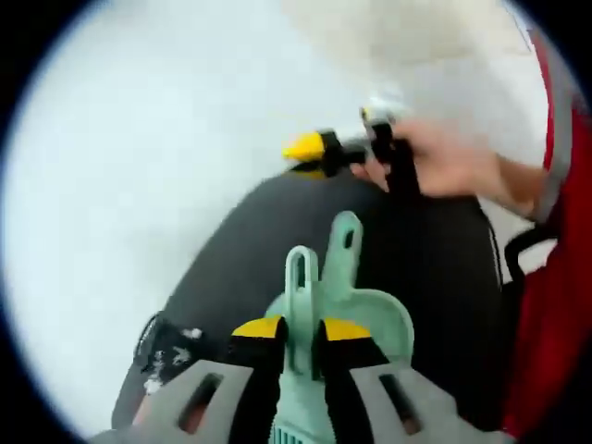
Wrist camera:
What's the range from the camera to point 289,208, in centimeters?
40.4 cm.

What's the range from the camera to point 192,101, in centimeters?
54.2 cm.

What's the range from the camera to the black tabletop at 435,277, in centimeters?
13.7 cm.

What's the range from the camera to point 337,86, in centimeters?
39.5 cm.

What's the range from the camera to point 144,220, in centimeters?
45.0 cm.

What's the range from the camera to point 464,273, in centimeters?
12.0 cm.

